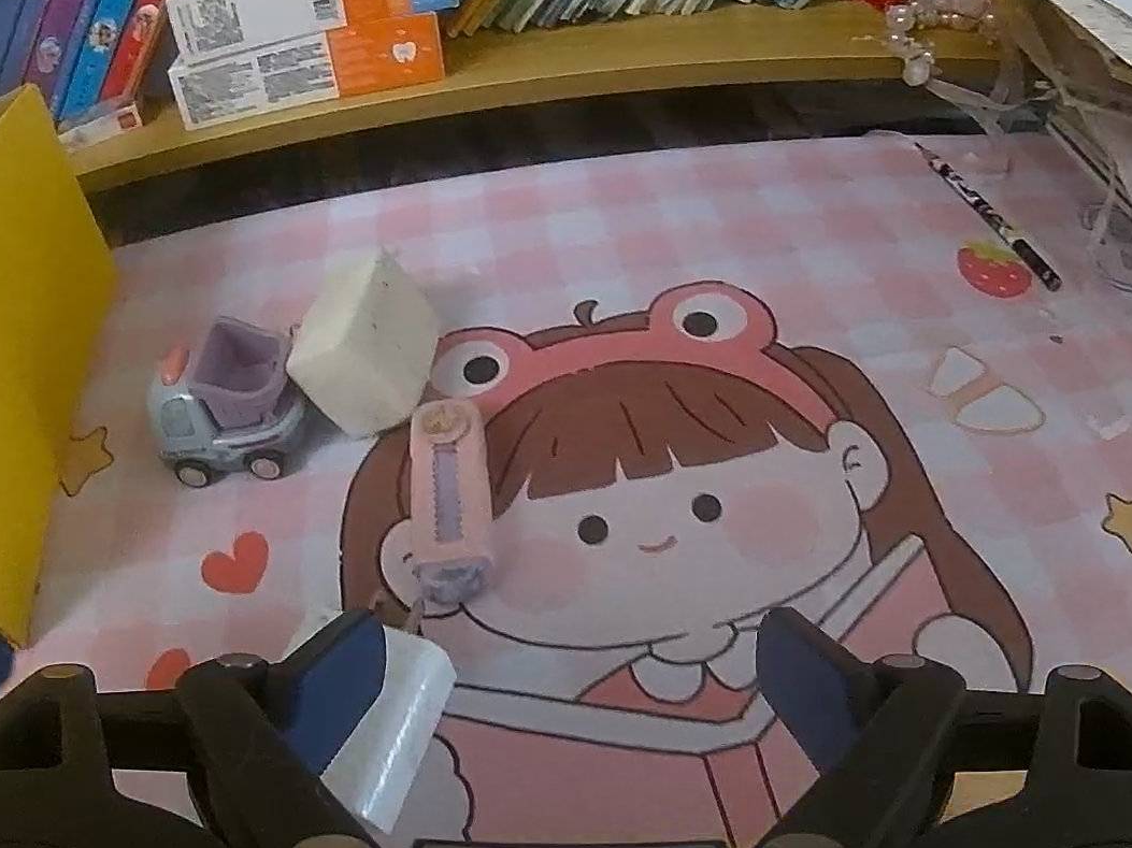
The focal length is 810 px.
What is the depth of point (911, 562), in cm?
23.2
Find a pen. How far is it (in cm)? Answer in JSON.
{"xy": [1001, 227], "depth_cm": 33.9}
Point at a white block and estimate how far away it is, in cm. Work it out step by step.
Location: (368, 333)
Edges: (308, 310), (427, 376)
Span in the image = √((427 - 308)² + (376 - 310)²) = 136 px
Actual span ≈ 4.7 cm
Distance from the camera = focal length · actual span / span in the image = 810 · 4.7 / 136 = 28.0 cm
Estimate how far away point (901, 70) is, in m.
0.392
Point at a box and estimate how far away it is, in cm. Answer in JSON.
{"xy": [368, 57], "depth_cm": 36.8}
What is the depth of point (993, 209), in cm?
35.2
